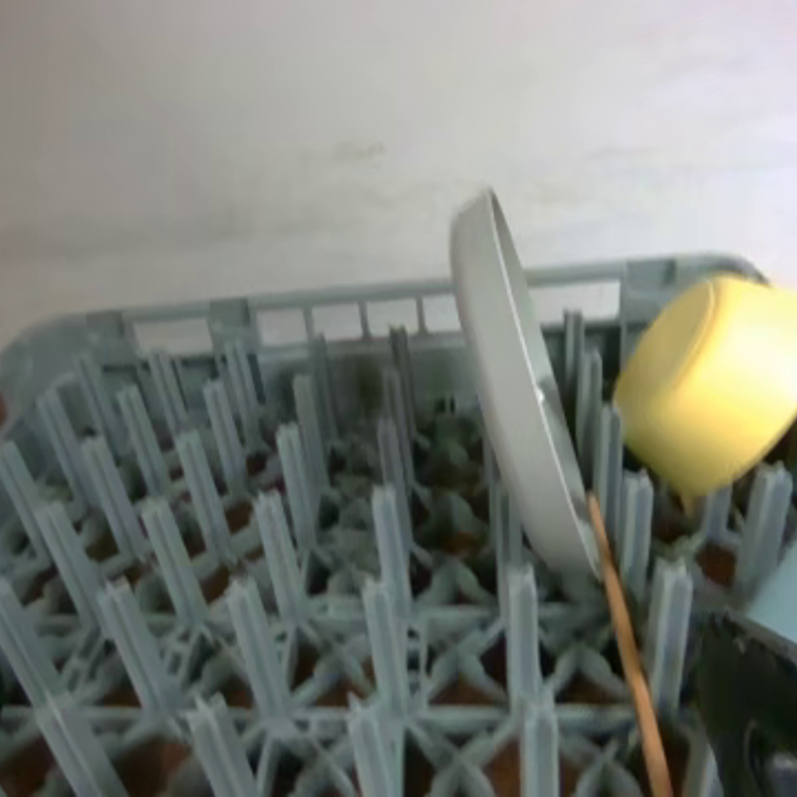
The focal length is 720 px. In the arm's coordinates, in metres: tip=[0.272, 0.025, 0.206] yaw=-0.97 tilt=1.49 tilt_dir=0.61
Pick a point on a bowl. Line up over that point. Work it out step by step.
Bowl: pixel (725, 381)
Spot straight below the gripper: below the picture
Error right in the picture ≈ 0.156 m
Error up in the picture ≈ 0.223 m
Picture right, in the arm's axes = (cos(yaw), sin(yaw)) = (cos(-0.97), sin(-0.97)) = (0.565, -0.825)
Picture up, in the arm's axes = (-sin(yaw), cos(yaw)) = (0.825, 0.565)
Move = error right × picture right + error up × picture up = 0.156 × (0.565, -0.825) + 0.223 × (0.825, 0.565) = (0.272, -0.003) m
Target = tip + move = (0.272, 0.025) + (0.272, -0.003) = (0.544, 0.022) m
Length of the move = √(0.272² + (-0.003)²) = 0.272 m
Lined up before the move (within 0.02 m)? 0.272 ≥ 0.02, so no
